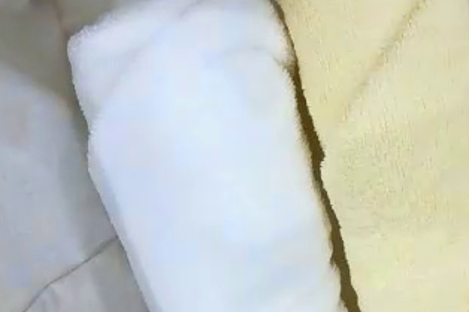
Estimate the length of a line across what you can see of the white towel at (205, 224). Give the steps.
True size ≈ 8.3 cm
Edge pixels: (121, 243), (320, 200)
Size in the image = sqrt((320 - 121)^2 + (243 - 200)^2) = 204 px
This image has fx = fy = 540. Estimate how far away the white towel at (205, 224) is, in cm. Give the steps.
Depth = focal length * true size / size in the image = 540 * 8.3 / 204 = 22.0 cm
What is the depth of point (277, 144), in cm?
20.1
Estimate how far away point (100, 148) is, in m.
0.191
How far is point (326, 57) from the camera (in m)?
0.174
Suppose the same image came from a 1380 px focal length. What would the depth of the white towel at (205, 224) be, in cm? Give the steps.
Depth = focal length * true size / size in the image = 1380 * 8.3 / 204 = 56.1 cm
